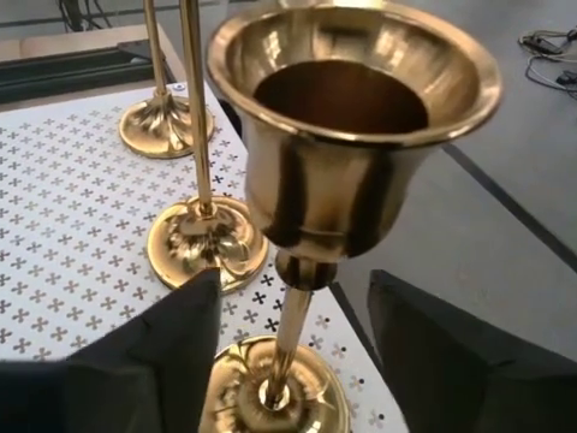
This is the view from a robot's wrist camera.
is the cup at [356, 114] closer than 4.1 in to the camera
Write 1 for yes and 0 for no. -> 1
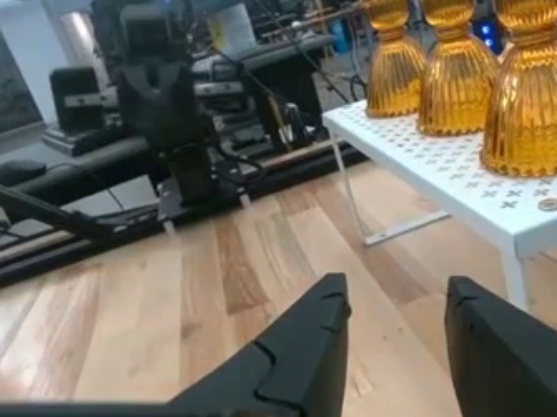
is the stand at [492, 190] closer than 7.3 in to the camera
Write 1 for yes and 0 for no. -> 0
